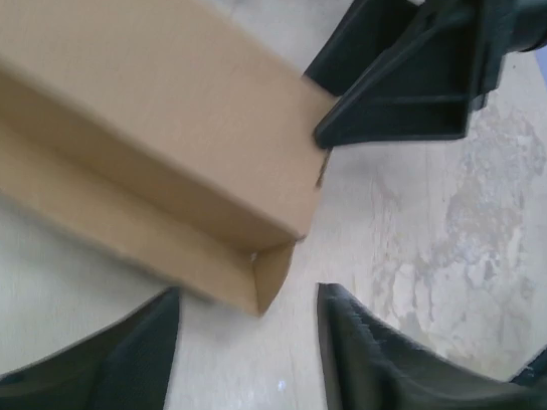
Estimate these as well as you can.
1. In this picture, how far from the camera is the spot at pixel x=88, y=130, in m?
approx. 0.188 m
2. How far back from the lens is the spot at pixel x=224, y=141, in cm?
approx. 21.1 cm
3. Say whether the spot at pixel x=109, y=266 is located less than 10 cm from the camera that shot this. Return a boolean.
false
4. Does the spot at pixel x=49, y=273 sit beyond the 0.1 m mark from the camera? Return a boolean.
true
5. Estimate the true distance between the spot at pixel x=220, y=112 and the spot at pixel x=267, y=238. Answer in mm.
approx. 70 mm
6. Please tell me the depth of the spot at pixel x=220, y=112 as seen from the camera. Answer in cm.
approx. 21.4 cm
